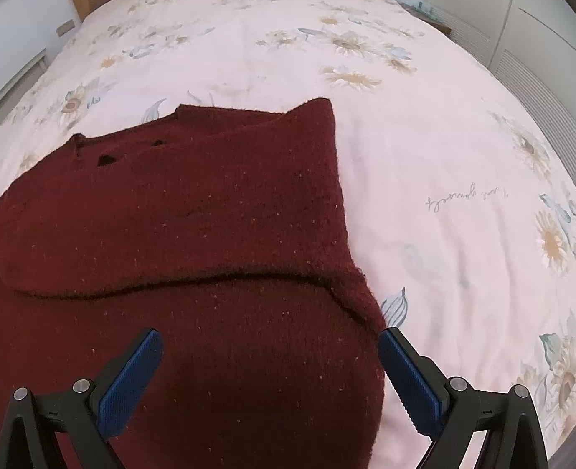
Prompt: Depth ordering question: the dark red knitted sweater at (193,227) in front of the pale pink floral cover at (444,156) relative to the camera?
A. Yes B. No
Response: A

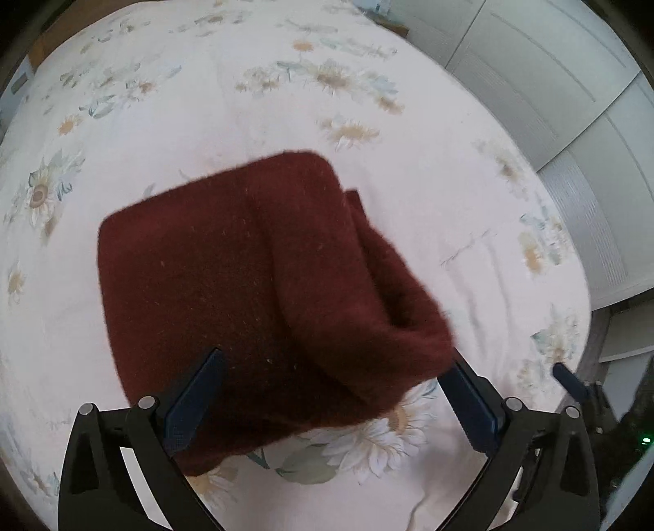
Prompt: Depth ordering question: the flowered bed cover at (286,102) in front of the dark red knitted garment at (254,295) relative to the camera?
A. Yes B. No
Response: B

